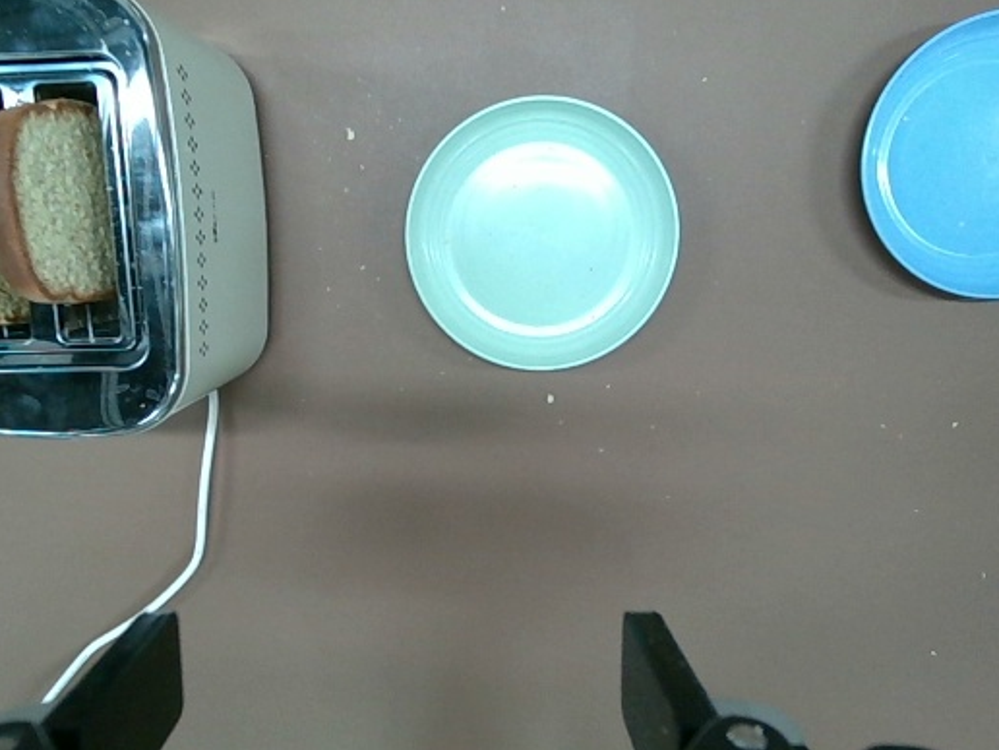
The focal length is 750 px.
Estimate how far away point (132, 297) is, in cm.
41.1
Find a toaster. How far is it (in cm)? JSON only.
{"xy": [16, 35], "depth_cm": 38.8}
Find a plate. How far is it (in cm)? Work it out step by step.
Pixel: (543, 214)
Opposite edges: (405, 233), (678, 233)
Apparent span = 678 - 405 = 273 px
Real span ≈ 19.9 cm
Depth = focal length * real span / apparent span = 750 * 19.9 / 273 = 54.7 cm
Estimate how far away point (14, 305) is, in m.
0.421
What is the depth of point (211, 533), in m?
0.624
